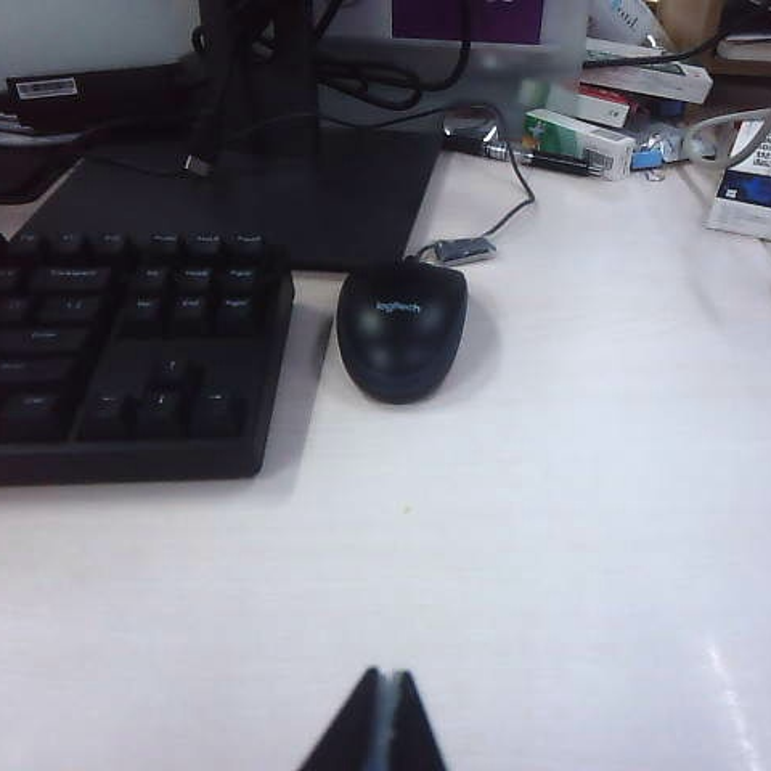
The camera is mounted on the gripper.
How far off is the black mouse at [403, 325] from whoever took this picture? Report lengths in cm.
33 centimeters.
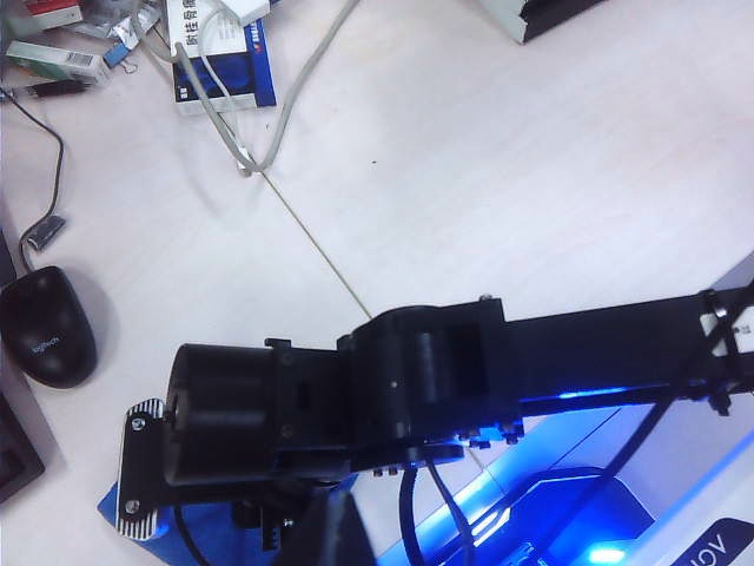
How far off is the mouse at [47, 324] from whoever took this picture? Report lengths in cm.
43 centimeters.
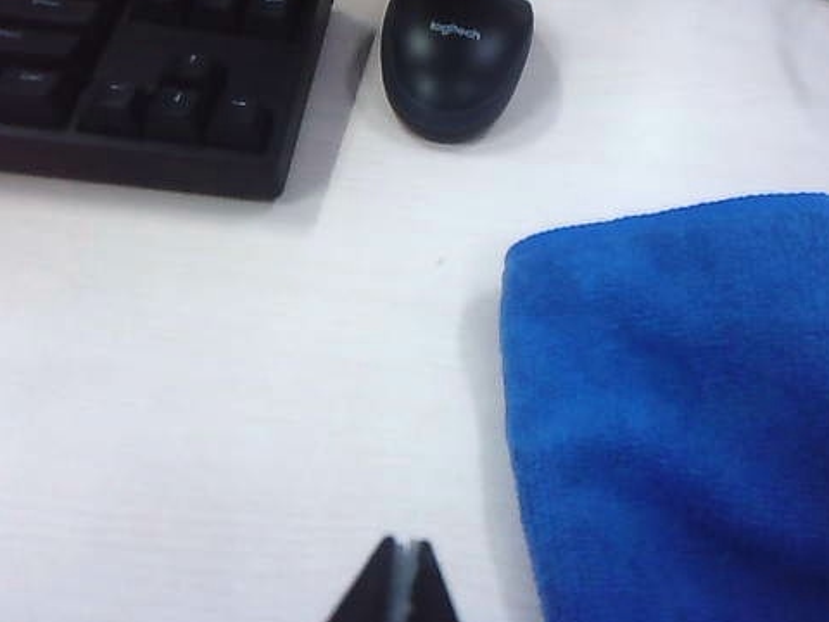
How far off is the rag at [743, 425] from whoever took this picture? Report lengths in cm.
19 centimeters.
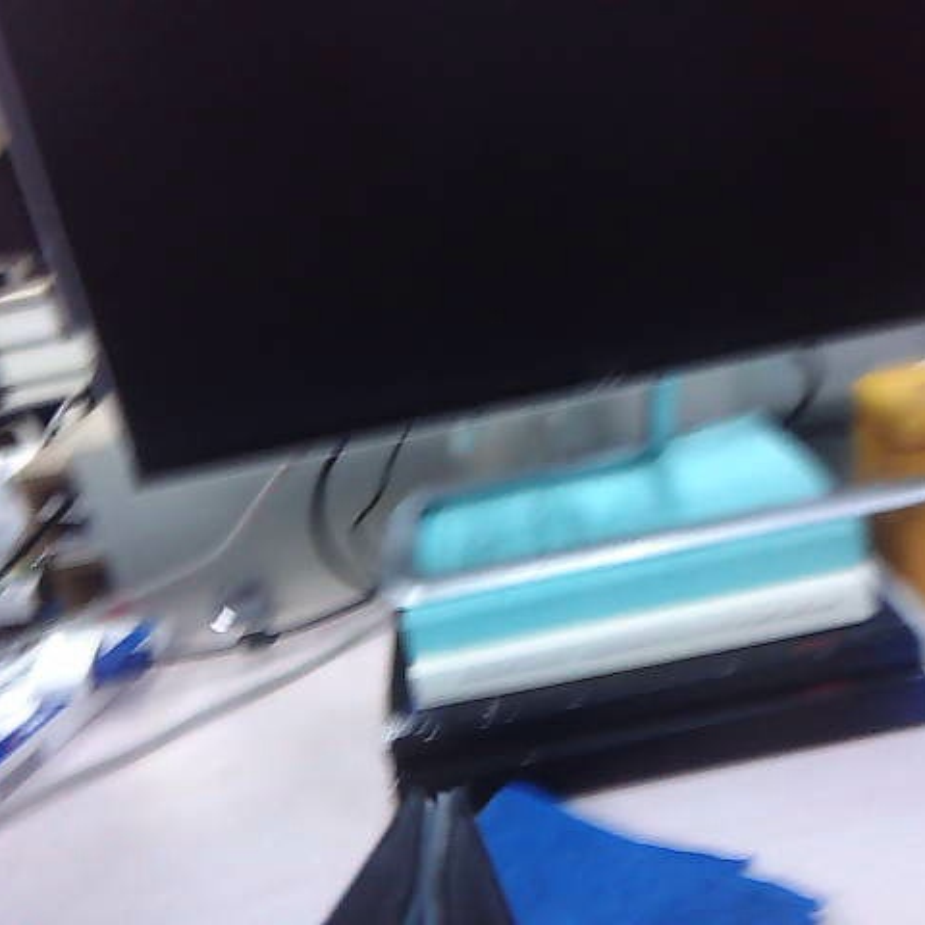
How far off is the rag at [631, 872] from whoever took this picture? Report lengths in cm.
40 centimeters.
